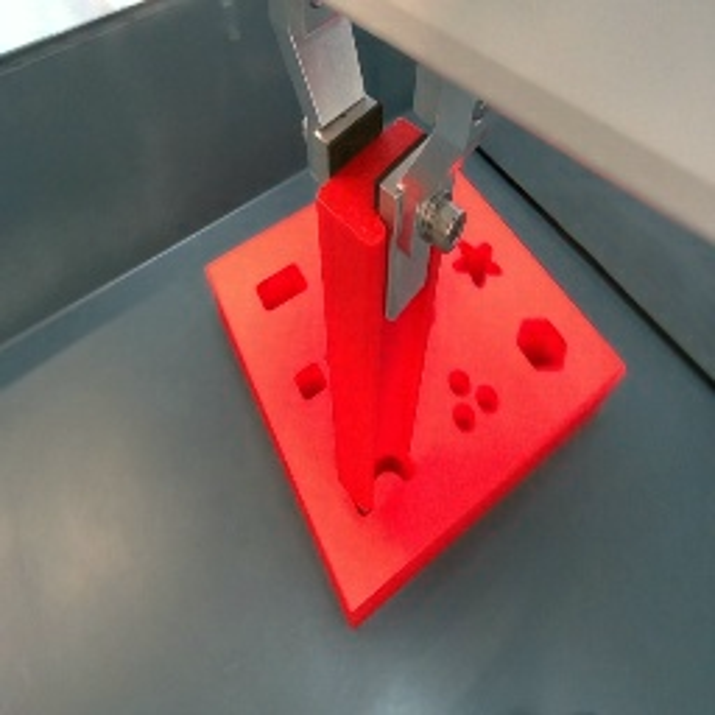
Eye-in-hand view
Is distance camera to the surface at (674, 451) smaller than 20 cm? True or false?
False
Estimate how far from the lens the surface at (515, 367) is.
30.2 cm
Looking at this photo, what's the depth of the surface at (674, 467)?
32.1 cm
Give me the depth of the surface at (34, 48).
32.0 cm
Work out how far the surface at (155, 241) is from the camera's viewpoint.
41.6 cm
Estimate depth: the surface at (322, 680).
26.7 cm
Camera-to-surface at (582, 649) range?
27.2 cm
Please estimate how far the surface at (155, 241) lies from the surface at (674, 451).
46.3 cm
